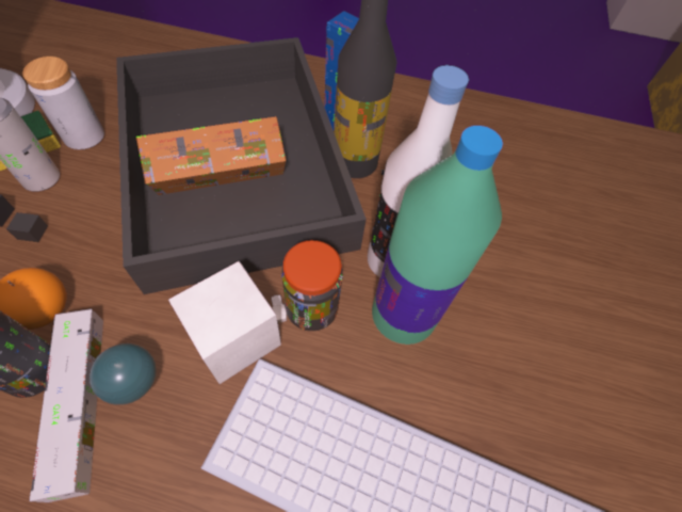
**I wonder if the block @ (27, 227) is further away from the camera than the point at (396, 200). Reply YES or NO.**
YES

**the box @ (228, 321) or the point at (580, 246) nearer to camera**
Closer: the box @ (228, 321)

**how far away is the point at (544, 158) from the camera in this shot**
Around 75.2 centimeters.

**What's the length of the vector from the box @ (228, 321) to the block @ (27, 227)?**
About 34.4 centimeters.

